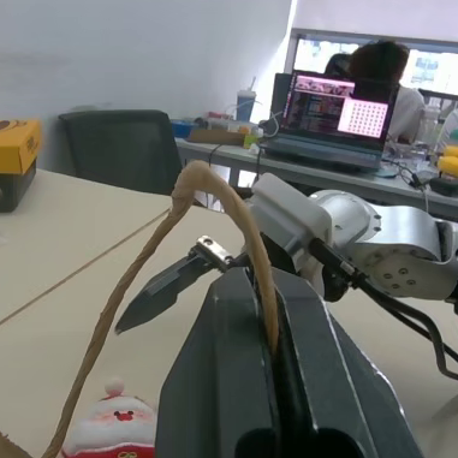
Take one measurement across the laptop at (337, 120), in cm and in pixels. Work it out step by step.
Actual size ≈ 30.0 cm
Opposite edges: (284, 112), (387, 128)
Apparent size = sqrt((387 - 284)^2 + (128 - 112)^2) = 104 px
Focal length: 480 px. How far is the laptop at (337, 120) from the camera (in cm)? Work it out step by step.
Distance = focal length * actual size / apparent size = 480 * 30.0 / 104 = 138.5 cm
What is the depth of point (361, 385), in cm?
6.2
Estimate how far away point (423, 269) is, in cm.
35.4
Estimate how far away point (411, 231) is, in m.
0.353
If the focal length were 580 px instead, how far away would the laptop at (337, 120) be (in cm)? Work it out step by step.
Distance = focal length * actual size / apparent size = 580 * 30.0 / 104 = 167.3 cm
